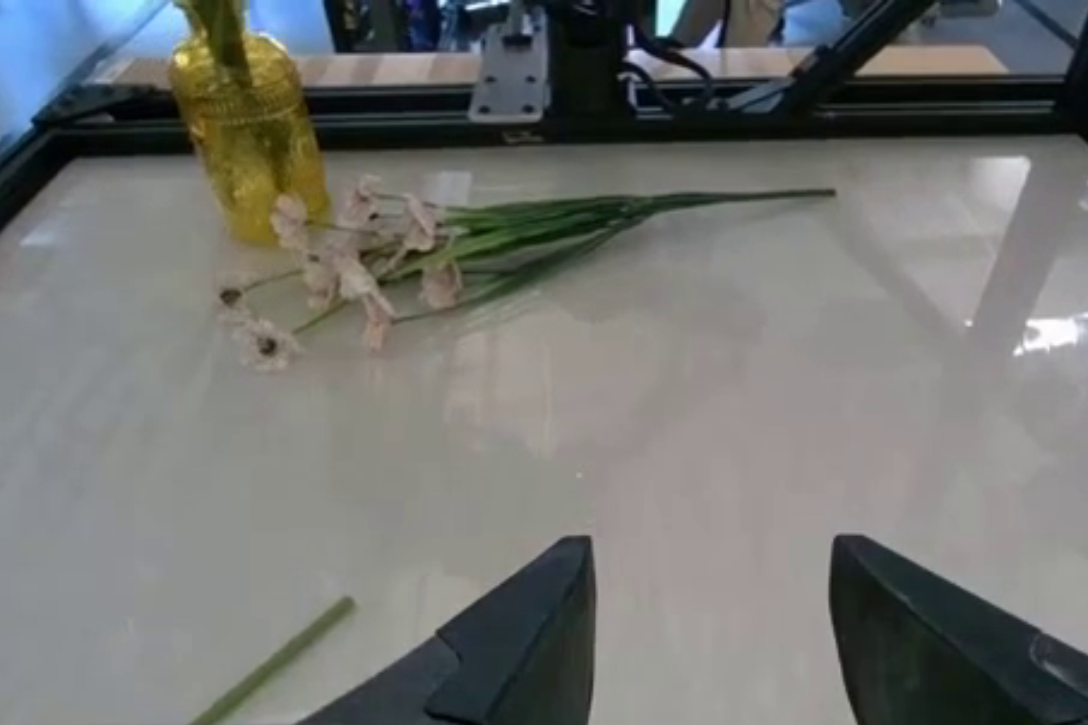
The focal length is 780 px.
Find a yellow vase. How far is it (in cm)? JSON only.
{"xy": [236, 82], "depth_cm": 40.7}
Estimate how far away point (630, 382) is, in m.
0.376
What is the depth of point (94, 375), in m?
0.372
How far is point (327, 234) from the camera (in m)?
0.460
